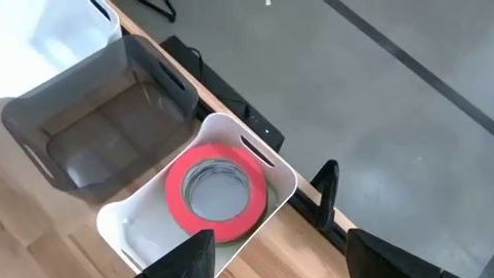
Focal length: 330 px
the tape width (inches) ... 4.7
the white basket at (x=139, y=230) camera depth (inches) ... 16.5
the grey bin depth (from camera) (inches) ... 18.4
